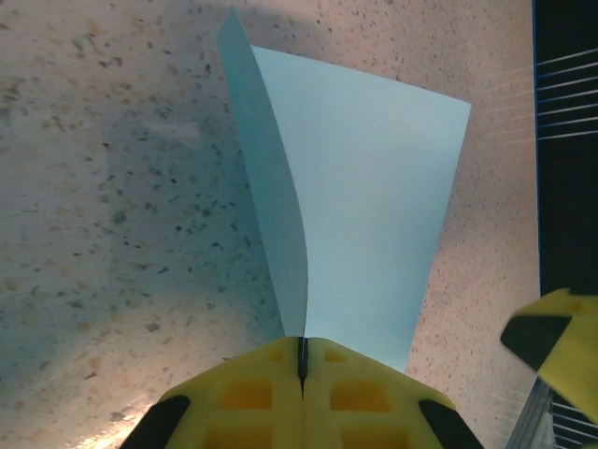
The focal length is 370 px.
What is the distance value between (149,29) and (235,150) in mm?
47

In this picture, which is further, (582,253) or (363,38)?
(582,253)

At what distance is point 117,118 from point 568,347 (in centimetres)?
18.5

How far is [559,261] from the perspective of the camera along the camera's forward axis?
544 mm

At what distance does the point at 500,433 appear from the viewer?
1.274 feet

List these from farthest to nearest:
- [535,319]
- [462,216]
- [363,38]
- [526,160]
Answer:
1. [526,160]
2. [462,216]
3. [363,38]
4. [535,319]

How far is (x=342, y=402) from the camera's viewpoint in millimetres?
71

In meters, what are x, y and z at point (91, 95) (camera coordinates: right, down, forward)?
(-0.058, -0.035, 0.100)

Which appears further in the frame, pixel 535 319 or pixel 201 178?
pixel 535 319

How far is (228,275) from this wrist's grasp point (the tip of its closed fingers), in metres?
0.051

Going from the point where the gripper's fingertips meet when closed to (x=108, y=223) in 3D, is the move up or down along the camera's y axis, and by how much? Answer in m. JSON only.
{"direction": "up", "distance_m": 0.034}

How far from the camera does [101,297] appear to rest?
0.335ft

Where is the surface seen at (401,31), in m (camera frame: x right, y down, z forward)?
(0.064, -0.121, 0.226)

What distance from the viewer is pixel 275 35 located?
0.489 ft

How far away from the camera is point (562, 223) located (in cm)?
53.8

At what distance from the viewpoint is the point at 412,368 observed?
0.239 meters

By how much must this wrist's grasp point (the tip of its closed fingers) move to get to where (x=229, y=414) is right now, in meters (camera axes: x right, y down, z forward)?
(-0.013, -0.003, -0.034)

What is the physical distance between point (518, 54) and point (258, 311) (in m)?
0.470

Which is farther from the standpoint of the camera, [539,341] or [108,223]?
[539,341]

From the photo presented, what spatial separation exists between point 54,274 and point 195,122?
2.48 inches

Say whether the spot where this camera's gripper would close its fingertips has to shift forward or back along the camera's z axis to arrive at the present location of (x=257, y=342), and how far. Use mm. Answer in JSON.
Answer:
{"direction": "forward", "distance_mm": 50}

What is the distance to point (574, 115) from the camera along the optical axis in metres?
0.521

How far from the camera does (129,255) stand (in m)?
0.108

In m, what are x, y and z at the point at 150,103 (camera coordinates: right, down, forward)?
(-0.046, -0.037, 0.112)

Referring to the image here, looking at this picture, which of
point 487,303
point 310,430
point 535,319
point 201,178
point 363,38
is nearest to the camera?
point 310,430

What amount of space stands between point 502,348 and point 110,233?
42.2cm
